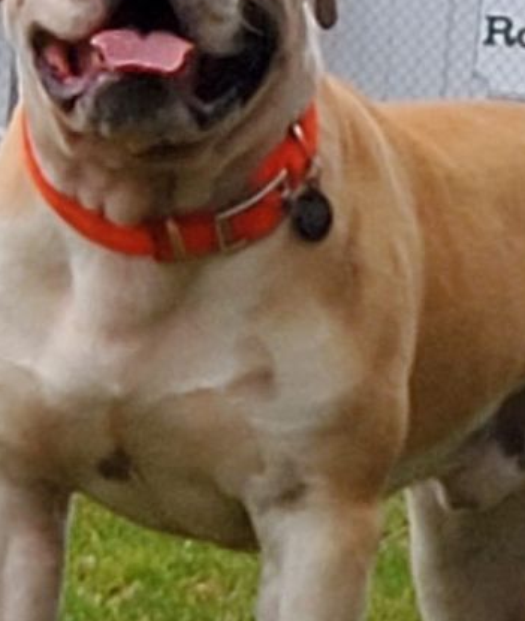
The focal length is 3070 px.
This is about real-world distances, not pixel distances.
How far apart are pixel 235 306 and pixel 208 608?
9.97 ft

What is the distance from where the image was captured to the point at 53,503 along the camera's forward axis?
15.1 feet

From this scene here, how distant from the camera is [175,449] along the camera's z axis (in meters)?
4.41

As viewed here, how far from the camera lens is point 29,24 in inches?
175

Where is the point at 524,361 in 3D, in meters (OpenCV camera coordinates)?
(0.43, 0.08, 5.00)

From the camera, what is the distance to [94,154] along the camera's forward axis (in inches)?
175

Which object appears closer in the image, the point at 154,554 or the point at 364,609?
the point at 364,609

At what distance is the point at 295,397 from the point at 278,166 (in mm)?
366

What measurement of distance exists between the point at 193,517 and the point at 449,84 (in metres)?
19.6

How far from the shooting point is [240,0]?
14.3 ft

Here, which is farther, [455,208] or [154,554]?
[154,554]

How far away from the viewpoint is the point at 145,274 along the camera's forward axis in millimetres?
4445

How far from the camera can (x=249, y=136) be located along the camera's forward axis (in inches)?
176

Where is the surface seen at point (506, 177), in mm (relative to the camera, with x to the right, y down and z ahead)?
(407, -222, 5123)

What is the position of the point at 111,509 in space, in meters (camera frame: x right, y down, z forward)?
(-0.23, 0.30, 4.71)

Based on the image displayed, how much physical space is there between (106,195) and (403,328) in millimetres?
479

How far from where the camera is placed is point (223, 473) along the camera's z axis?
440 centimetres

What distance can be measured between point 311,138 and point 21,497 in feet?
2.24

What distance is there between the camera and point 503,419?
16.9 feet

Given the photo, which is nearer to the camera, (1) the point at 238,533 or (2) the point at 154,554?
(1) the point at 238,533

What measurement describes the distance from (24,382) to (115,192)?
305 millimetres
